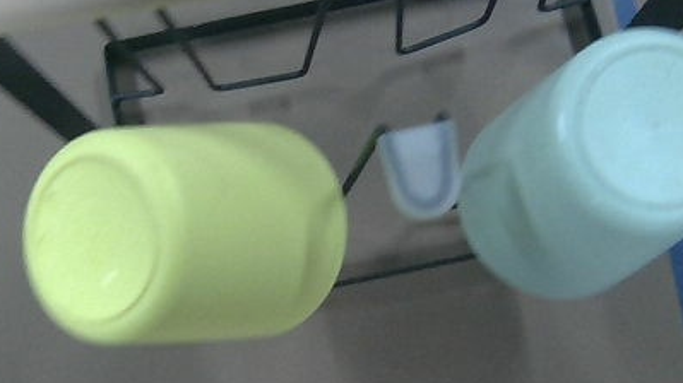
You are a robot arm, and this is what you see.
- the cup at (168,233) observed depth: 21 centimetres
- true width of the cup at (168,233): 6 centimetres
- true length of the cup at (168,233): 10 centimetres
